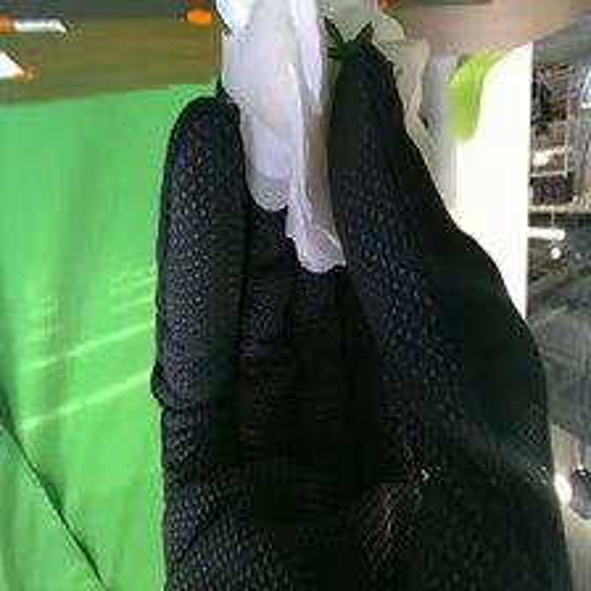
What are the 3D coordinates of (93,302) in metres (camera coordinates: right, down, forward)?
(-0.724, 0.017, 1.046)

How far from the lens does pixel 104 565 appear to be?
1.119 metres

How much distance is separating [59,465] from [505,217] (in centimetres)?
359.8

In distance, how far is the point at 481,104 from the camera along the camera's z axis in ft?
8.814

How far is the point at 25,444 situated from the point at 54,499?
0.146 metres

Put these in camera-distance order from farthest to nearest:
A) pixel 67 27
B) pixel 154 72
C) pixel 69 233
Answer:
pixel 69 233
pixel 154 72
pixel 67 27

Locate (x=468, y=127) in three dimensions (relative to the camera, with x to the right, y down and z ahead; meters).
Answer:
(1.536, -0.842, 2.676)

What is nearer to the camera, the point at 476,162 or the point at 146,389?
the point at 146,389

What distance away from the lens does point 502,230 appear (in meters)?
2.971

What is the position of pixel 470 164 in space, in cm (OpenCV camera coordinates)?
(157.2, -65.9, 269.8)

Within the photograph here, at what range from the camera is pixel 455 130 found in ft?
8.831

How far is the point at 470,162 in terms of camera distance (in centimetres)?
269.7

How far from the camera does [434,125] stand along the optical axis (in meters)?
2.856

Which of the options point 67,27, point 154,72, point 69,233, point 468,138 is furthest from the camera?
point 468,138

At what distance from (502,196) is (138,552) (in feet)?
11.100

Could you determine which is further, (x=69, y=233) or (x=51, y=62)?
(x=69, y=233)

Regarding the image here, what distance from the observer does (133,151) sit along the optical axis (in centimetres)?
102.6

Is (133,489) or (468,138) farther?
(468,138)

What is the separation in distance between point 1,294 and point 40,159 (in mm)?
274

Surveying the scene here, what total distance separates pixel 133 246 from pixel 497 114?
3.160 meters

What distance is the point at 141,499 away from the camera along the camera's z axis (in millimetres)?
1165

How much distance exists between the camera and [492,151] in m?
2.816

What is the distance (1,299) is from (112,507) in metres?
0.543
